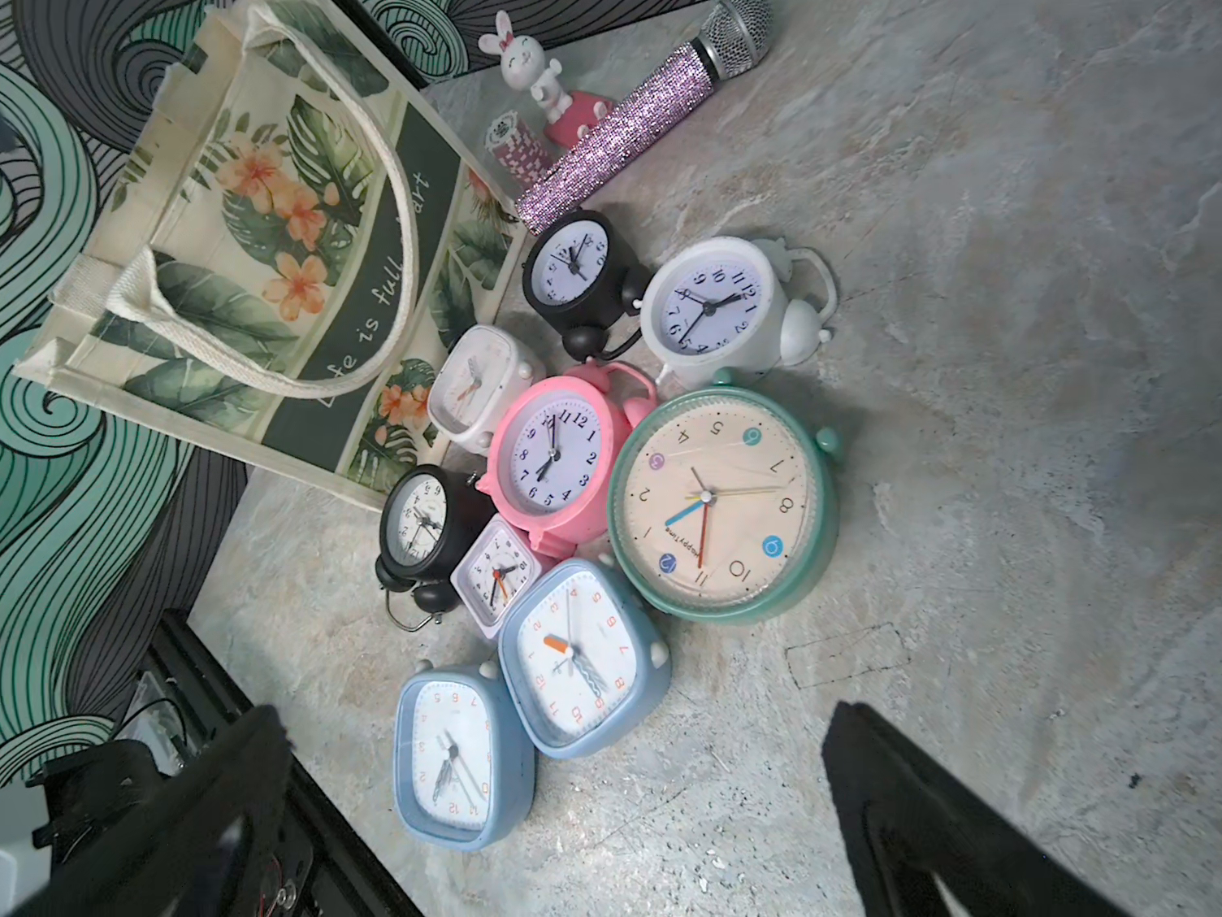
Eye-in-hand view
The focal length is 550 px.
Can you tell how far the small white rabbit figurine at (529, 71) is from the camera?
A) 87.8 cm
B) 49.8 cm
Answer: B
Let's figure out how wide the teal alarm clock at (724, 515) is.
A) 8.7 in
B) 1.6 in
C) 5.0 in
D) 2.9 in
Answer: C
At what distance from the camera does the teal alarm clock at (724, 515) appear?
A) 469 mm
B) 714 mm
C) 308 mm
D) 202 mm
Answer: C
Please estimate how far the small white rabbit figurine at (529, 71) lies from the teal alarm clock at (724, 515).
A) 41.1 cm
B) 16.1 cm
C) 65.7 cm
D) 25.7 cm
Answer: A
